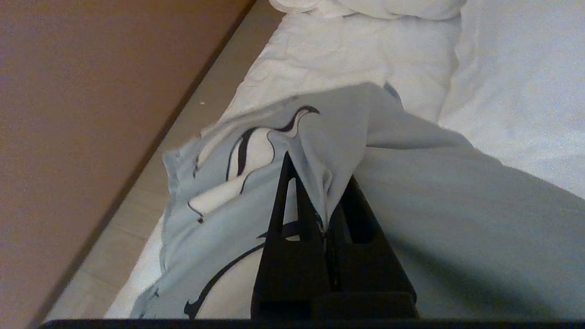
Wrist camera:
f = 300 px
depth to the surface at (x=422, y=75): 61.9 cm.
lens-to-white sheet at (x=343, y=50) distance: 71.8 cm.
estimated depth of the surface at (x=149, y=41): 128.4 cm.
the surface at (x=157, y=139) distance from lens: 143.5 cm.
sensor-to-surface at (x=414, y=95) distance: 59.8 cm.
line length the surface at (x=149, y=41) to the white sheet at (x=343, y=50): 97.4 cm.
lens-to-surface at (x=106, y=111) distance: 117.9 cm.
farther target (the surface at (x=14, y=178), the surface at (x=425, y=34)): The surface at (x=14, y=178).
